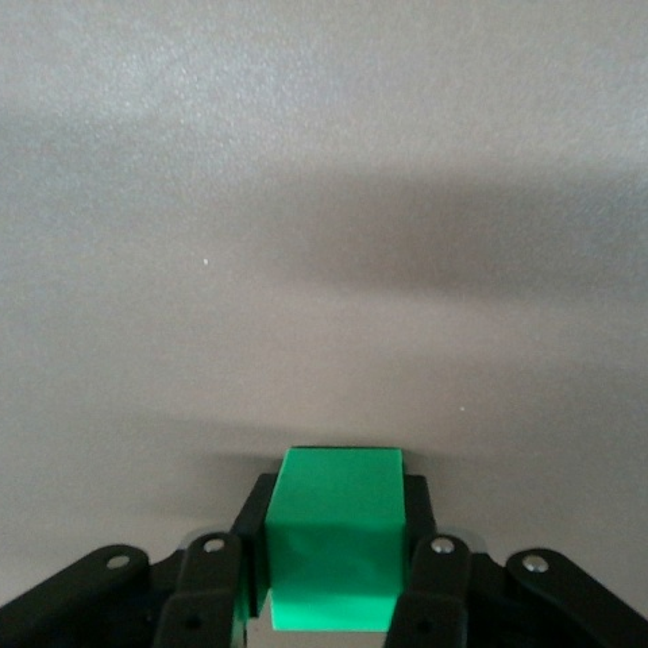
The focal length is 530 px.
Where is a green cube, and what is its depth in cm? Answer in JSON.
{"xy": [335, 559], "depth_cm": 12.9}
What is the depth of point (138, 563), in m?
0.109
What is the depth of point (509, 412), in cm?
15.4
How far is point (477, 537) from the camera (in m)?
0.166
